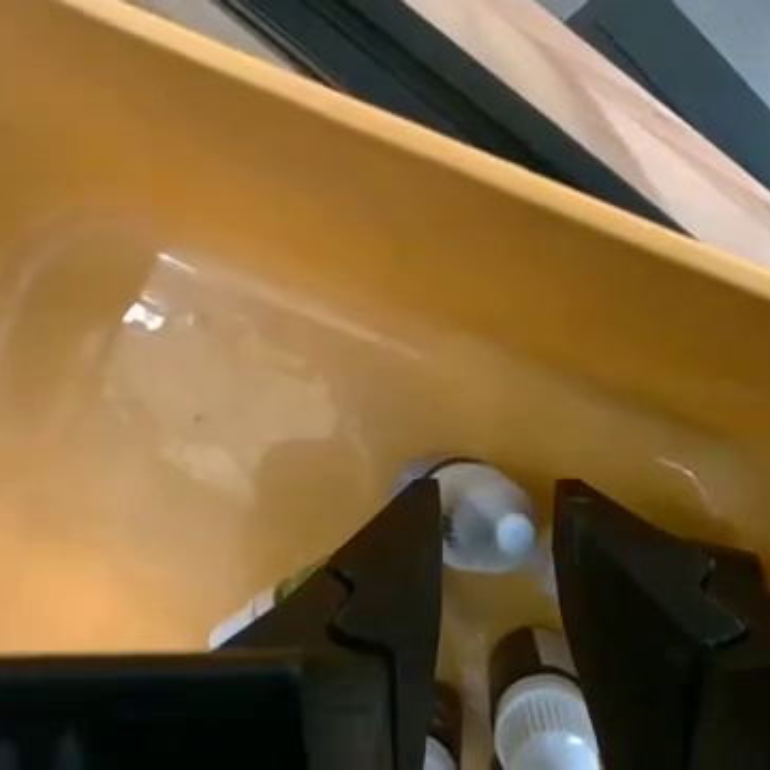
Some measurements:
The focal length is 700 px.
> I need to center on the yellow bin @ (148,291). Shift left or right? Reply in plain English.
Confirmed: left.
> Shift the hand to face the bottle @ (542,726): how much over and up or down? Reply in plain English.
Move 0.007 m right and 0.036 m down to align with the bottle @ (542,726).
> In the approach direction, what's the distance between the fingertips and the yellow bin? Reply in plain English.
Close to 0.051 m.
